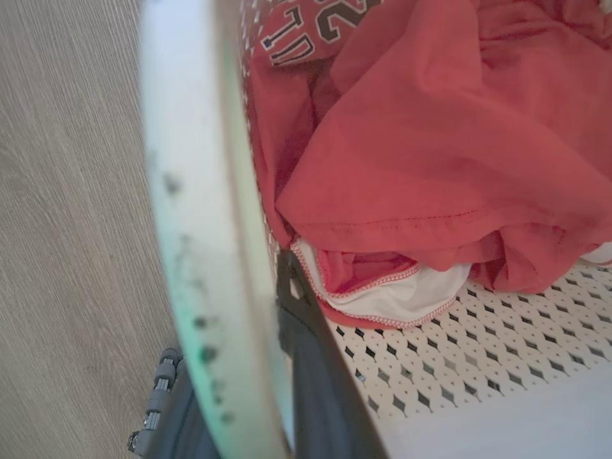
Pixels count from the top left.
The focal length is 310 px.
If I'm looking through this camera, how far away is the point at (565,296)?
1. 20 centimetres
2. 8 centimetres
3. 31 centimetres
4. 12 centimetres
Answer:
1.
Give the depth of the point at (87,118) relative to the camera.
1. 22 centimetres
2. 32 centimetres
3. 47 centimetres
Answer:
2.
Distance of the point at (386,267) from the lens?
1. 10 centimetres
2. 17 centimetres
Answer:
2.
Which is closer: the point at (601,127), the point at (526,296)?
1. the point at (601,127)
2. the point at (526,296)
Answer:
1.
